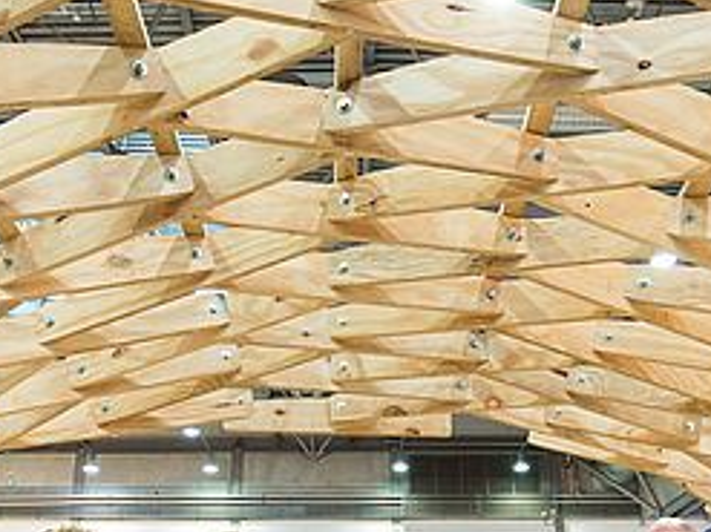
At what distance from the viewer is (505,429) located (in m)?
21.6

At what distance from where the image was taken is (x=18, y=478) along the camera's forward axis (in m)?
21.5

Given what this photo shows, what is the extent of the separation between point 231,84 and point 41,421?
3.59 m

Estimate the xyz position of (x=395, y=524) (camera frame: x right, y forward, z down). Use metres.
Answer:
(0.76, 21.46, 4.93)

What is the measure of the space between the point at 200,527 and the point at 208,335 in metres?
16.5

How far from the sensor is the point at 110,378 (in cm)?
581

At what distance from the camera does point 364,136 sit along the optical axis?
143 inches

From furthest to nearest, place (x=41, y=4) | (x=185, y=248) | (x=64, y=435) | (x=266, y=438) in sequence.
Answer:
(x=266, y=438), (x=64, y=435), (x=185, y=248), (x=41, y=4)

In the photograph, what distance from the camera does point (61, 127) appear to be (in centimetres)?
349

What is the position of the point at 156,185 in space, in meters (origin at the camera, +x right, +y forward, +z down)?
(-0.68, 3.91, -0.27)

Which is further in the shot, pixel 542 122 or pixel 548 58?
pixel 542 122

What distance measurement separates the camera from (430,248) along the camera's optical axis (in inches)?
179

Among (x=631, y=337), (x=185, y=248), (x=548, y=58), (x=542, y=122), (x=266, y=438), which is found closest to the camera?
(x=548, y=58)

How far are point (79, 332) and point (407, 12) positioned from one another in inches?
96.5

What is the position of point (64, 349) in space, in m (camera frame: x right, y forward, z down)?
(-1.32, 5.15, 0.38)

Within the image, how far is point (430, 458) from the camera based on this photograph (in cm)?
2209

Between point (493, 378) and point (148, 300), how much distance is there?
2.35m

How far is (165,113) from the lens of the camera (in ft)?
10.9

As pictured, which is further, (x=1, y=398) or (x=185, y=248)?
(x=1, y=398)

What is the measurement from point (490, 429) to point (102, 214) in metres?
18.0

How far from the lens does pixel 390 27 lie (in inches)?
119

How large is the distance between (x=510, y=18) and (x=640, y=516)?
1968 cm

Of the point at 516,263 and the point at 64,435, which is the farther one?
the point at 64,435
